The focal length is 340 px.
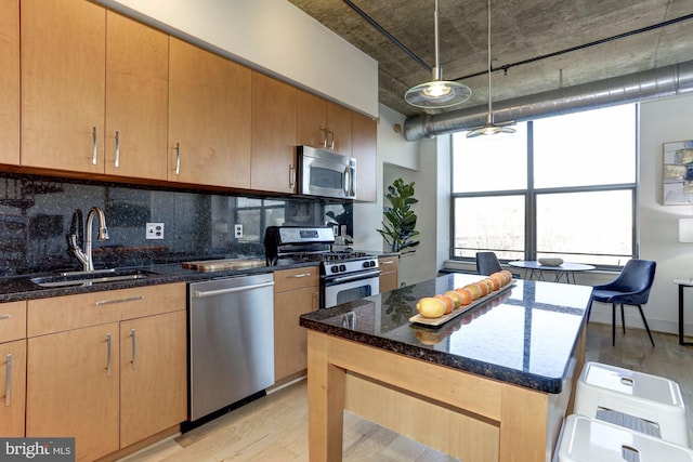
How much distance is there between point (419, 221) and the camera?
5.60 m

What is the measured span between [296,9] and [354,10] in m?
0.47

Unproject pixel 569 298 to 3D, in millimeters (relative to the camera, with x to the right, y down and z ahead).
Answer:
(990, 299, 1521)

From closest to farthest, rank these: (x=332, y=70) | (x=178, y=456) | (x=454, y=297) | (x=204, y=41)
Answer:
(x=454, y=297) < (x=178, y=456) < (x=204, y=41) < (x=332, y=70)

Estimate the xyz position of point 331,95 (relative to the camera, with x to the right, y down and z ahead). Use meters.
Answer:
(-0.13, -1.22, 3.08)

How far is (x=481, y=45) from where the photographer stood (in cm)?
327

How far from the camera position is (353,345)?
1.09m

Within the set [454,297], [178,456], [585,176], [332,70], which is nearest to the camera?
[454,297]

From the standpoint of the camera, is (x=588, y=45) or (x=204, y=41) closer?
(x=204, y=41)

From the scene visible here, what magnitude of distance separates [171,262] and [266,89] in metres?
1.46

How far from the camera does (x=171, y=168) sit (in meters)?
2.08

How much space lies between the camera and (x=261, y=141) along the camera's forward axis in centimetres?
259

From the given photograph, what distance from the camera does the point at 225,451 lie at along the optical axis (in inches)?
72.6

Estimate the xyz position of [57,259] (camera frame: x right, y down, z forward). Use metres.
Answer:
(-1.64, 0.16, 1.94)

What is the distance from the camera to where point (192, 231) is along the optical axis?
2547mm

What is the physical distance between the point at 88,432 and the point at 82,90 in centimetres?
165

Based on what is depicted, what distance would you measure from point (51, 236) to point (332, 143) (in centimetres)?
218

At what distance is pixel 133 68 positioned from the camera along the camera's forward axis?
1.89 meters

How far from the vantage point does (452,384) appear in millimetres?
892

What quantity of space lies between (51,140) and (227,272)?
109 centimetres

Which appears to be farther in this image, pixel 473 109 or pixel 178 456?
pixel 473 109

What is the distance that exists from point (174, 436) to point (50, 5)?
2.30 meters

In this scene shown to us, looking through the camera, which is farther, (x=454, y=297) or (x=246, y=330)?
(x=246, y=330)
